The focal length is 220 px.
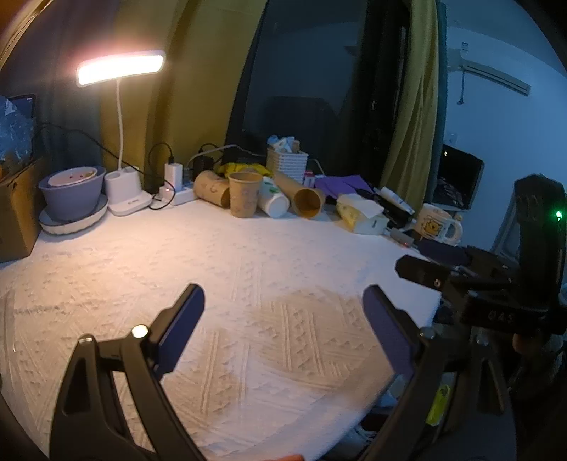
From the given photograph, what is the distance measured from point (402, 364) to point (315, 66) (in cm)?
108.5

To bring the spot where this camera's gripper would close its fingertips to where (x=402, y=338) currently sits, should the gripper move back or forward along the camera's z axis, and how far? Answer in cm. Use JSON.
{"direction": "back", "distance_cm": 6.1}

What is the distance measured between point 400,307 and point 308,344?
0.555 feet

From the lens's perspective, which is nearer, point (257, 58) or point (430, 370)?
point (430, 370)

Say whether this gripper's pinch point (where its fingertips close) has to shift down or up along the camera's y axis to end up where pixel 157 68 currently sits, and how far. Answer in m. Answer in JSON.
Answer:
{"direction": "up", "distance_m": 0.305}

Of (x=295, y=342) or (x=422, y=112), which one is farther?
(x=422, y=112)

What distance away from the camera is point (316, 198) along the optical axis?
0.49 m

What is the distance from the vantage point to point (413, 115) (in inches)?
37.05

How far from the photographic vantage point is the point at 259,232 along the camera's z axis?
0.41m

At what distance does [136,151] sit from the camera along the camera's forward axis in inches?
15.46

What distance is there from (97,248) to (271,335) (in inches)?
11.90

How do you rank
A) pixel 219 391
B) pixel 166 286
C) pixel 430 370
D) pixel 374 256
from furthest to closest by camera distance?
pixel 374 256 → pixel 166 286 → pixel 219 391 → pixel 430 370

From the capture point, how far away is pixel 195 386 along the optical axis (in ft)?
0.48

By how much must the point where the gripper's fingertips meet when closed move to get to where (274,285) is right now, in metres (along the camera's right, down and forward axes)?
(-0.010, 0.039, 0.161)

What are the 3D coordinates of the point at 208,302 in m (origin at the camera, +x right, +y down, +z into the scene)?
(-0.087, 0.085, 0.240)

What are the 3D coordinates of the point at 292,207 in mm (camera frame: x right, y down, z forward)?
(27, -59, 543)

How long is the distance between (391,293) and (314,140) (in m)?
0.86

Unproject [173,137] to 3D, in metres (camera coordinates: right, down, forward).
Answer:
(-0.255, -0.220, 0.435)

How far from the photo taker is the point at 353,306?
27.7 cm

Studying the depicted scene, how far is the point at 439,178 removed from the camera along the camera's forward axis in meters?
1.45

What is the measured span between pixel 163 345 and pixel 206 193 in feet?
1.44

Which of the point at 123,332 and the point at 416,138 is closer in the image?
the point at 123,332

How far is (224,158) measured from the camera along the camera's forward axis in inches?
23.55

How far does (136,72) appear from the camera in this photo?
22.1 cm

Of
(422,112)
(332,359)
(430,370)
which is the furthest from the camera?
(422,112)

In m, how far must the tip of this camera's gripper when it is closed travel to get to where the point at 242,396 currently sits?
0.12

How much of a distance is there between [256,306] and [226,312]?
0.04m
